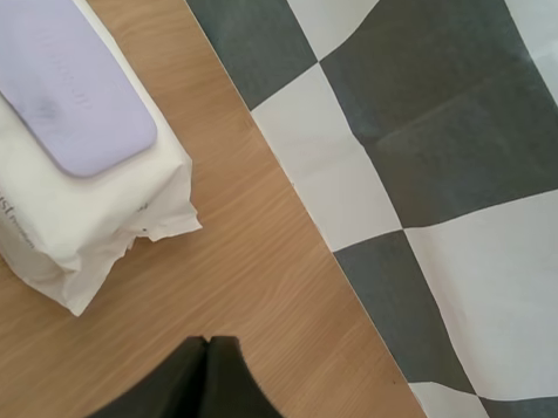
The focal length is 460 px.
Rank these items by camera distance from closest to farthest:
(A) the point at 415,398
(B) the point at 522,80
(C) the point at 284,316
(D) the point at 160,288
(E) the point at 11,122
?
1. (E) the point at 11,122
2. (B) the point at 522,80
3. (D) the point at 160,288
4. (C) the point at 284,316
5. (A) the point at 415,398

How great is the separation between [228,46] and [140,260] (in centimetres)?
21.5

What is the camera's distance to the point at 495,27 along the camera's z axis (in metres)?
0.249

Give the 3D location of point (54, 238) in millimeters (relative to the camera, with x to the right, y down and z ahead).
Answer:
(-111, 15, 221)

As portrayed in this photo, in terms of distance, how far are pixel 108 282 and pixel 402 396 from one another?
0.308 meters

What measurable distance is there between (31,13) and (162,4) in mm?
177

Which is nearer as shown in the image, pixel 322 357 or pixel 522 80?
pixel 522 80

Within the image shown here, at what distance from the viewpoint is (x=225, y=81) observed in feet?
1.375

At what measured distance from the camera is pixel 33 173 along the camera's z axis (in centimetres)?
22.0

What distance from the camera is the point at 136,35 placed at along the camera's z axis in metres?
0.370

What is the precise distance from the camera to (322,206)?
16.73 inches

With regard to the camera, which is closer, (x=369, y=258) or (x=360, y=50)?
(x=360, y=50)

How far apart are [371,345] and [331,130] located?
209 mm

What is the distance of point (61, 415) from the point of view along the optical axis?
256 millimetres

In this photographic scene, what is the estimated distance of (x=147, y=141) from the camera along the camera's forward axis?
0.858 ft

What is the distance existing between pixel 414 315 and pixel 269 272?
13.7cm

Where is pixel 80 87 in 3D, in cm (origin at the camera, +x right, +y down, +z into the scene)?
(-11.0, -6.7, 25.0)

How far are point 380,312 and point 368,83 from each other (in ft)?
0.702

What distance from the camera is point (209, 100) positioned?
40.0 centimetres

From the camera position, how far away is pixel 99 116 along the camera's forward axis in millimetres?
248

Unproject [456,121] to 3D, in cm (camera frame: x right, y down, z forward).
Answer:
(11.2, -5.5, 29.3)

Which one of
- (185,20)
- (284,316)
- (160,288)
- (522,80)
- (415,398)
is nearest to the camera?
(522,80)

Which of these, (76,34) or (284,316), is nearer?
(76,34)
